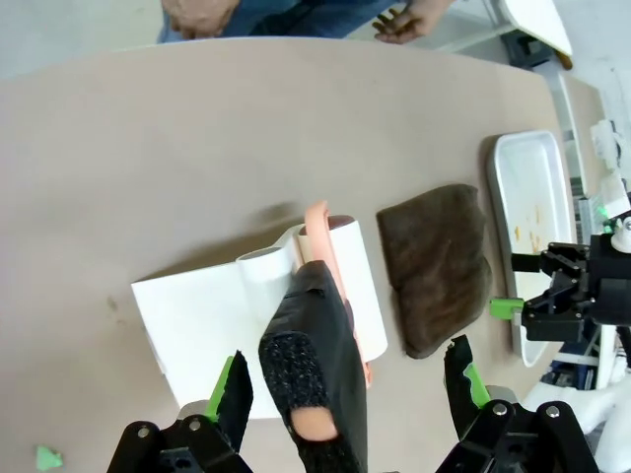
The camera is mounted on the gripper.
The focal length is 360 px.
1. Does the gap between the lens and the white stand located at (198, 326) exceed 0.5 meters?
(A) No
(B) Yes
(A)
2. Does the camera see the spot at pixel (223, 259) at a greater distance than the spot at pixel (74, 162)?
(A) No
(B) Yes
(B)
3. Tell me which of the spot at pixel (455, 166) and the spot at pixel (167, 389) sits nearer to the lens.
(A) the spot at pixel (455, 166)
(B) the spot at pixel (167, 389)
(B)
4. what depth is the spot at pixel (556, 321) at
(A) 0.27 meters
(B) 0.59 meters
(A)
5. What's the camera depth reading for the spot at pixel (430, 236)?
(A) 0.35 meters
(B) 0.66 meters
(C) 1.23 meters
(A)
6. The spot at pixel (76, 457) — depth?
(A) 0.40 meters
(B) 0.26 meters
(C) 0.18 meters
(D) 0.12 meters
(C)
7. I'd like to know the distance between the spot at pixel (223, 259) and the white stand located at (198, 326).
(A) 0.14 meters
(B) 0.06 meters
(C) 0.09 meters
(B)
